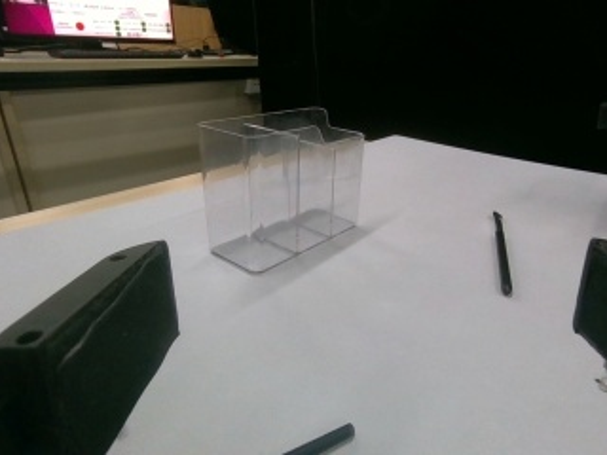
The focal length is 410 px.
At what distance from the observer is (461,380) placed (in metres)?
0.207

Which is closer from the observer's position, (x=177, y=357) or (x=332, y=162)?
(x=177, y=357)

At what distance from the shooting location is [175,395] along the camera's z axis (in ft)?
0.656

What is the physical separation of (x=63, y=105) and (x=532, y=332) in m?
1.510

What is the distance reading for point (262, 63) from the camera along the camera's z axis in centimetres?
144.5

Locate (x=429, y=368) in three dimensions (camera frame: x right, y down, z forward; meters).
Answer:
(0.068, 0.075, 0.214)

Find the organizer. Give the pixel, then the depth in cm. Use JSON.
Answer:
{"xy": [277, 184], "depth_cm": 28.7}

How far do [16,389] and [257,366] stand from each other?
6.73 inches

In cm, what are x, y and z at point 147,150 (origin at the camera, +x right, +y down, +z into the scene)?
(-59.6, -29.6, 162.8)

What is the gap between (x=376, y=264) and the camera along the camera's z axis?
31.7cm

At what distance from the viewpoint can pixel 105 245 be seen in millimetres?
341

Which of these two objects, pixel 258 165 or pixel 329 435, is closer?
pixel 329 435

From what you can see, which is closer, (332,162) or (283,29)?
(332,162)

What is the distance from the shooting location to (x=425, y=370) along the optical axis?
213mm

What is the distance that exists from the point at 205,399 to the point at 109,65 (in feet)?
4.796

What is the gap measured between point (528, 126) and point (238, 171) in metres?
1.169

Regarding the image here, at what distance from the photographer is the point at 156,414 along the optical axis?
7.46 inches

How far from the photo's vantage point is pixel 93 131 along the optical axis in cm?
146.2
